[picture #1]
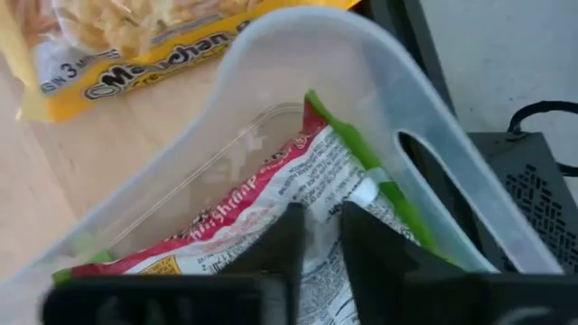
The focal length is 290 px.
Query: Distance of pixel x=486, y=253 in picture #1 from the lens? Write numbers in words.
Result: one hundred twenty-seven millimetres
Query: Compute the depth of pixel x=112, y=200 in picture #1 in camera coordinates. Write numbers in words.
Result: one hundred twenty-nine millimetres
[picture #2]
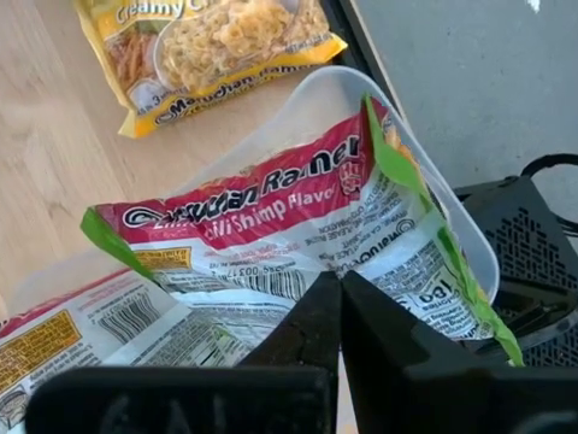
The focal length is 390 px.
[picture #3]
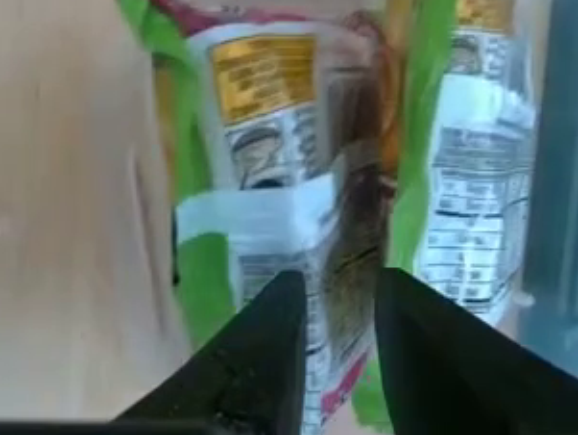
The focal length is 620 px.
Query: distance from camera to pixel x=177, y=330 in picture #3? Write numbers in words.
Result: two hundred five millimetres
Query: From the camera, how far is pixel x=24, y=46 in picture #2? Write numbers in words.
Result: two hundred forty-five millimetres
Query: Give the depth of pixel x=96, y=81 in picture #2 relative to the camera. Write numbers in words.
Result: two hundred forty-seven millimetres
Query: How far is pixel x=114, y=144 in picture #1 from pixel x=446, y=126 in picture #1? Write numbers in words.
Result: one hundred forty-two millimetres
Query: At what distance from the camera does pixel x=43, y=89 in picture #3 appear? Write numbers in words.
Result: one hundred seventy-two millimetres
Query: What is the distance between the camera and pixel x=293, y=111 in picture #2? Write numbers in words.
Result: two hundred fifty-five millimetres
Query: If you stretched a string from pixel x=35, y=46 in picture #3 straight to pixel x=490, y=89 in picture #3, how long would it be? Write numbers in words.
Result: one hundred twenty-one millimetres
